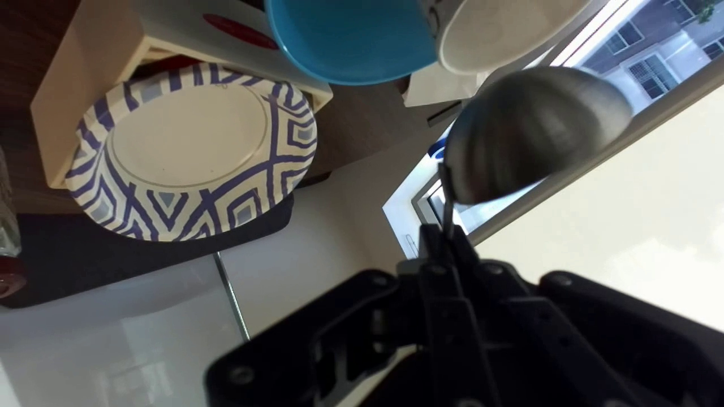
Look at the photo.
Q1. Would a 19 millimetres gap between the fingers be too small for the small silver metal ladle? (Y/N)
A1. Y

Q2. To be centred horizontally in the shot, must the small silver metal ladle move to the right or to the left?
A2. left

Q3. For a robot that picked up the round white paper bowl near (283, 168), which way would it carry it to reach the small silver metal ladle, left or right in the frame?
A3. right

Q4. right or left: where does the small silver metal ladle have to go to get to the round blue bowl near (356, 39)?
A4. left

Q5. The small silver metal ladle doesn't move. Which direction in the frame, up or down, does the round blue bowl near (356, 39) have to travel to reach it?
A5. down

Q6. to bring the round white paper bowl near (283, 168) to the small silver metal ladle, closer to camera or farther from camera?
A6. closer

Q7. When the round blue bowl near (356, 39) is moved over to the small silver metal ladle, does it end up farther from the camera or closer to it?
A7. closer

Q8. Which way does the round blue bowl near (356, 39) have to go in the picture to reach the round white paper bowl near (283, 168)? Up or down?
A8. down

